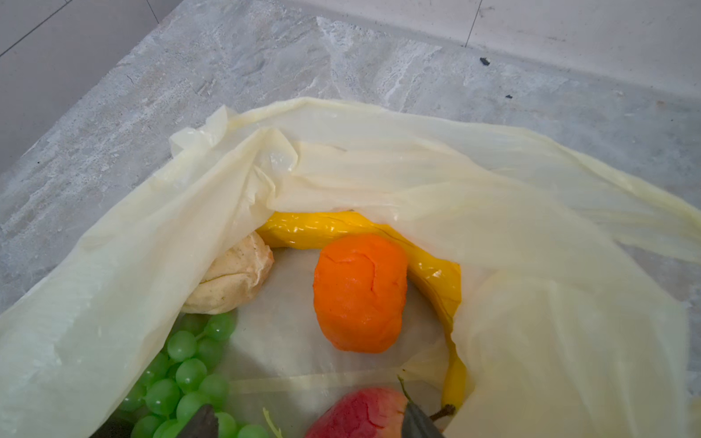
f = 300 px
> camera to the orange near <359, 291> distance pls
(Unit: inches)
6.3 in
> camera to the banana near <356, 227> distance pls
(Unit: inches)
7.6 in
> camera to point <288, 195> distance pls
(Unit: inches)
6.5 in
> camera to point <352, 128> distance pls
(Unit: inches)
6.2 in
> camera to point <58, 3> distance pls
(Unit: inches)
13.0 in
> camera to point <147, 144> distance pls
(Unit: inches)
11.6 in
